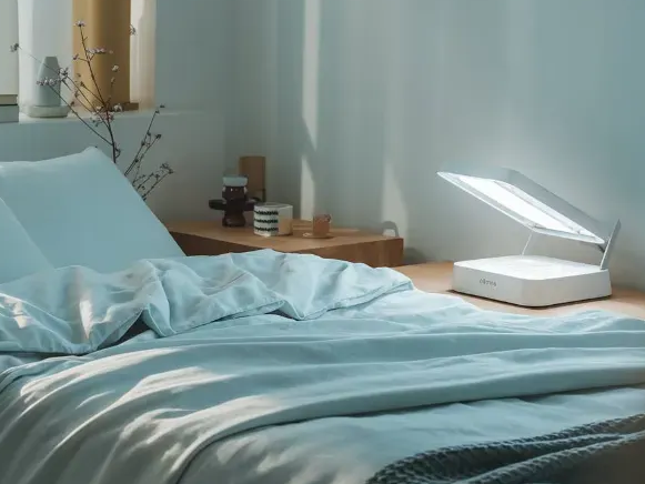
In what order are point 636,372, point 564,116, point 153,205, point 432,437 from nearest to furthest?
point 432,437 < point 636,372 < point 564,116 < point 153,205

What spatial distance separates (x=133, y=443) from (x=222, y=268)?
1.06 meters

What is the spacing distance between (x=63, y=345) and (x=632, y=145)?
1760 mm

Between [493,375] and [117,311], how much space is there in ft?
2.83

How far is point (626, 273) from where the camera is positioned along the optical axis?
341cm

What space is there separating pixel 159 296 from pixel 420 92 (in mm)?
1600

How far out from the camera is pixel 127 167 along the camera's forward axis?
413 cm

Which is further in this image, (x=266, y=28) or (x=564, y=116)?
(x=266, y=28)

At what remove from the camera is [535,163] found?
359cm

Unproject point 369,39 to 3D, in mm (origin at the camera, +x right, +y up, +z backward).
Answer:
(164, 714, -4084)

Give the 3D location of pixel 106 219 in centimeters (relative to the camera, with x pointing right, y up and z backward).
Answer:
(-63, 7, -335)

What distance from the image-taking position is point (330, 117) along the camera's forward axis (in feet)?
14.0

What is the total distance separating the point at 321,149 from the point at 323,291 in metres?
1.41

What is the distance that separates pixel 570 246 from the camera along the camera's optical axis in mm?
3549

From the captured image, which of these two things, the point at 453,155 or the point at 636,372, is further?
the point at 453,155

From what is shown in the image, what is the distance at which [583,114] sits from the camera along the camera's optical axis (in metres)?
3.45

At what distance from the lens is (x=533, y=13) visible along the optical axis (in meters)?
3.57

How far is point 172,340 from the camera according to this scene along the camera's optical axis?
246 cm

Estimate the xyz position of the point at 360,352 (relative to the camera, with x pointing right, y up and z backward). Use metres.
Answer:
(0.08, -0.22, -2.37)

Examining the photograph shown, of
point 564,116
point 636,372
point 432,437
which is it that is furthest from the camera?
point 564,116

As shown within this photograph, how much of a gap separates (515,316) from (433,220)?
3.76ft

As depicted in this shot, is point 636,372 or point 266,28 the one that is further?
point 266,28

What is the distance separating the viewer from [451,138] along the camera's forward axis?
3841 mm
